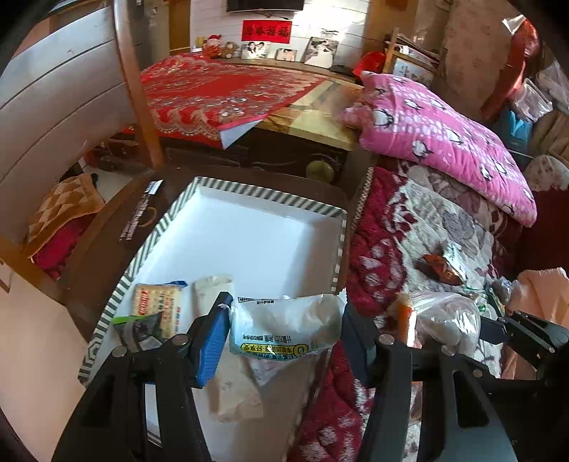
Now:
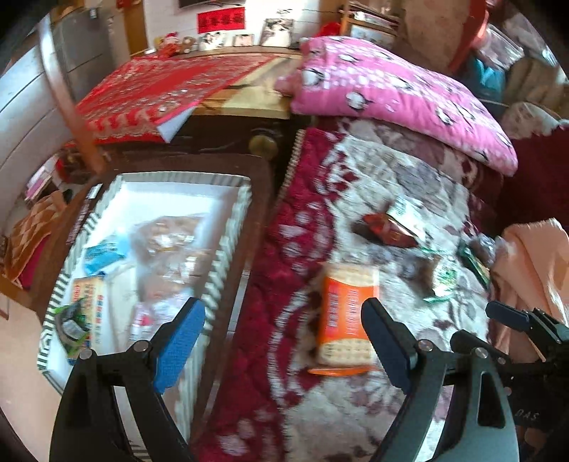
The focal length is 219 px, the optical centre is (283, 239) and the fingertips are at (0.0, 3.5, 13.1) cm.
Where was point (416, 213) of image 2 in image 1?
[459, 256]
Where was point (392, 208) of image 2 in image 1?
[446, 252]
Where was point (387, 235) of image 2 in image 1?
[443, 274]
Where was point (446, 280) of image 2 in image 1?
[479, 313]
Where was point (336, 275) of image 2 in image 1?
[411, 304]
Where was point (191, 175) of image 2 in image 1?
[286, 196]
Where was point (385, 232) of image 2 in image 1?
[443, 272]
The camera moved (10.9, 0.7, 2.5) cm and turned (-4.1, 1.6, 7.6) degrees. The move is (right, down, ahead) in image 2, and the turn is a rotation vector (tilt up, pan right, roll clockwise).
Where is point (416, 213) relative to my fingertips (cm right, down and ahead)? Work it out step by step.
Same point in image 1: (459, 256)
Lens distortion: too large to triangulate
Depth by eye ≈ 27.7 cm
Right of the camera ≈ 19.5 cm
Down from the camera ≈ -3.9 cm
From the fingertips = (right, down, depth) − fingertips = (19.5, -3.9, 27.7) − (0.0, 3.5, 13.1) = (19.5, -7.4, 14.6) cm
Between the fingers? no
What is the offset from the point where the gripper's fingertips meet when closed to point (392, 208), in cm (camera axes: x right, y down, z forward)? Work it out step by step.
Same point in image 1: (446, 252)
Lens distortion: too large to triangulate
Depth by eye ≈ 26.3 cm
Right of the camera ≈ 14.4 cm
Down from the camera ≈ -4.1 cm
From the fingertips = (right, down, depth) − fingertips = (14.4, -4.1, 26.3) − (0.0, 3.5, 13.1) = (14.4, -7.6, 13.2) cm
Between the fingers? no
